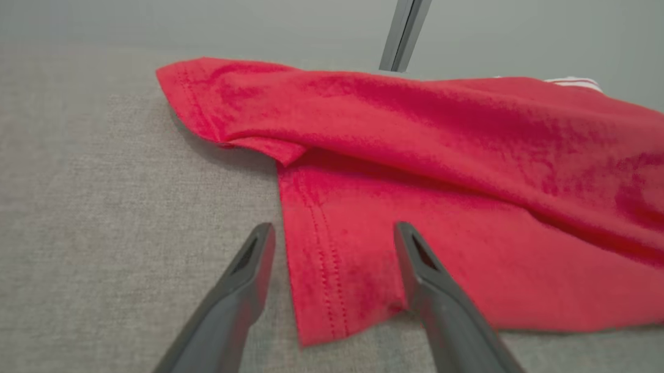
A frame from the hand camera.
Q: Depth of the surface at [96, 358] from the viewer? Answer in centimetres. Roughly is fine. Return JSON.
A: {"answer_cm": 10}
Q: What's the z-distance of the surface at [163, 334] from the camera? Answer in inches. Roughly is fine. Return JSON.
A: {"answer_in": 4}
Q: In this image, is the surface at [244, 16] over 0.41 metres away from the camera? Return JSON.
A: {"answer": true}
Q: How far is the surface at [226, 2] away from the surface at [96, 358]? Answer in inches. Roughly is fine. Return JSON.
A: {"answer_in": 22}
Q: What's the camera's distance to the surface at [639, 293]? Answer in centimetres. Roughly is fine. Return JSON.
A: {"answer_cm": 13}
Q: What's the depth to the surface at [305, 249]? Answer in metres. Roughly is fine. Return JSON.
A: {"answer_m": 0.13}
